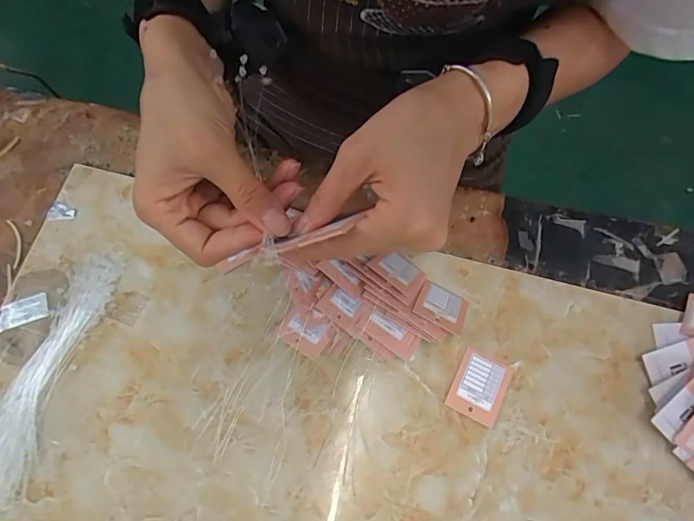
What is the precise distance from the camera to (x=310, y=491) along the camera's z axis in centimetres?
30.9

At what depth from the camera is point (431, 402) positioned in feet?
1.082

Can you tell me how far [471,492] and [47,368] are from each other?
32.0cm

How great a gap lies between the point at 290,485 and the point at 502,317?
20.8 cm

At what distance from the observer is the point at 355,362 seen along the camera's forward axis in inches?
13.18

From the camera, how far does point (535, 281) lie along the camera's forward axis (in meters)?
0.362

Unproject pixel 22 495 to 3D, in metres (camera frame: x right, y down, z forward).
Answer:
(-0.223, 0.161, 0.304)

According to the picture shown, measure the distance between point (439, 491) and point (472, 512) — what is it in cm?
2.7

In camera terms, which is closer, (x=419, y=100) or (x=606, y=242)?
(x=419, y=100)

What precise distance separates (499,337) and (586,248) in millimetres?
126

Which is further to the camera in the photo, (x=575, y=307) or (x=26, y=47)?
(x=26, y=47)

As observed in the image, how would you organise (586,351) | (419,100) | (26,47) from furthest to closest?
(26,47) → (586,351) → (419,100)

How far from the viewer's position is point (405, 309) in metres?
0.323

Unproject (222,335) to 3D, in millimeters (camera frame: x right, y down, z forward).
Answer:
(-98, 59, 343)

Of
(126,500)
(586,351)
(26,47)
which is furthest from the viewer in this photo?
(26,47)

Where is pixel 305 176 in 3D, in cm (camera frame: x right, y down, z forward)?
(-3.8, -7.7, 39.5)

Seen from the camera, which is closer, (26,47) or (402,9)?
(402,9)

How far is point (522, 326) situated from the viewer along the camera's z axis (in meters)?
0.349

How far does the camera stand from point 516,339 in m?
0.346

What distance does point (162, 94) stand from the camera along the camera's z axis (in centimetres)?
23.2

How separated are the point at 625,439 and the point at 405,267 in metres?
0.213

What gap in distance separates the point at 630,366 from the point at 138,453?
384 mm

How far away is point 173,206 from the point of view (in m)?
0.240
